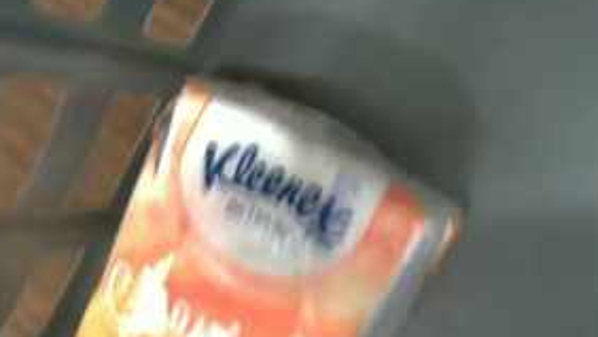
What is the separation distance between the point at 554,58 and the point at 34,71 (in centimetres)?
8.7

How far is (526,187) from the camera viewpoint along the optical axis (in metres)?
0.13

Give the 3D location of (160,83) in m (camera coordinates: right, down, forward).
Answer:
(-0.025, -0.015, 0.131)

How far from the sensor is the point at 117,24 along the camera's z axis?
115 mm

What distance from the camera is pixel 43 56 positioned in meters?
0.11

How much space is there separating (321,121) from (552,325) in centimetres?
6.0

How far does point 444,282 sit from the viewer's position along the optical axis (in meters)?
0.14

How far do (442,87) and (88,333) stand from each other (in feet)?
0.28

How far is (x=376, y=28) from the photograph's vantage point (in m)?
0.14

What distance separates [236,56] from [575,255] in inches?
3.03

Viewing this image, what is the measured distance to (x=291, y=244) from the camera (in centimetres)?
12.4

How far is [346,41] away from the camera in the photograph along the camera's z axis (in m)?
0.14

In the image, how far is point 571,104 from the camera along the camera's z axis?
123 mm

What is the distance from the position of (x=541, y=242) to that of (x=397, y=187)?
31 millimetres

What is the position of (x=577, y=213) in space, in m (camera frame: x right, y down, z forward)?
(0.052, 0.008, 0.125)

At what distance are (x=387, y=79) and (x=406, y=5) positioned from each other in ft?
0.05

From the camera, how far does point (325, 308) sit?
12.2cm

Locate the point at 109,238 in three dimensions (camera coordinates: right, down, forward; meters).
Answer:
(-0.039, 0.015, 0.145)
